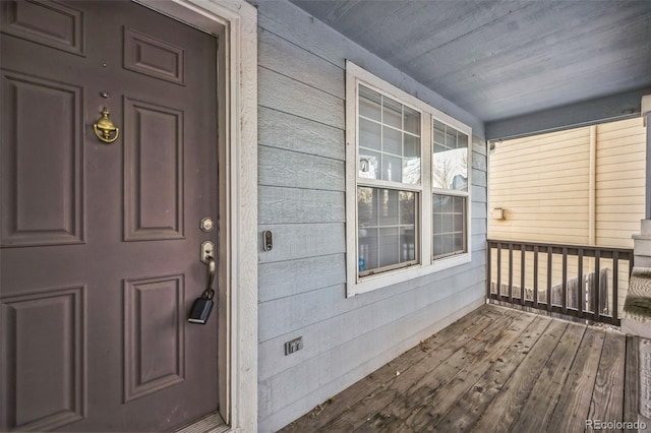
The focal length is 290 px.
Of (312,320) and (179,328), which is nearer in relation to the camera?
(179,328)

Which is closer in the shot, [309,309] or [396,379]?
[309,309]

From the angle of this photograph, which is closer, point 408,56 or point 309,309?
point 309,309

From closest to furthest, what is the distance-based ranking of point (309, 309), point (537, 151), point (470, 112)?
point (309, 309), point (470, 112), point (537, 151)

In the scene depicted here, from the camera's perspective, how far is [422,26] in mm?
1848

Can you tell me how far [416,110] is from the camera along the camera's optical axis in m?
2.60

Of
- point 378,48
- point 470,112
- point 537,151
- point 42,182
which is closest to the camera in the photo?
point 42,182

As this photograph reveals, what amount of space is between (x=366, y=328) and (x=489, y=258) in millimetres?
2518

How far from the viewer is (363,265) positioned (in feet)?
7.20

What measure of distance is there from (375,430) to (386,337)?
76 centimetres

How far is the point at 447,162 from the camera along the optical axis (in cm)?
306

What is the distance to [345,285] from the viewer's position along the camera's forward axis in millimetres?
1959

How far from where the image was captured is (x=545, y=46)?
2.03m

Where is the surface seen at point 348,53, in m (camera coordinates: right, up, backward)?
(0.16, 1.11, -1.97)

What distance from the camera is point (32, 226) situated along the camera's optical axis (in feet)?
3.38

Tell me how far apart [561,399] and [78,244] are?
277 cm

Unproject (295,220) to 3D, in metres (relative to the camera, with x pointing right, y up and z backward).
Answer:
(-0.17, -0.02, -1.67)

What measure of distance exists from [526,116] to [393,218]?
2.36m

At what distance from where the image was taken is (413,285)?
8.45 feet

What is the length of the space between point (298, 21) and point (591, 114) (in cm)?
318

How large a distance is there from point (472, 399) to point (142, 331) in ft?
6.37

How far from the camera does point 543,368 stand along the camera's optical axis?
7.26 ft

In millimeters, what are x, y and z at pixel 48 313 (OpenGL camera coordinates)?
(-1010, -354, -1055)
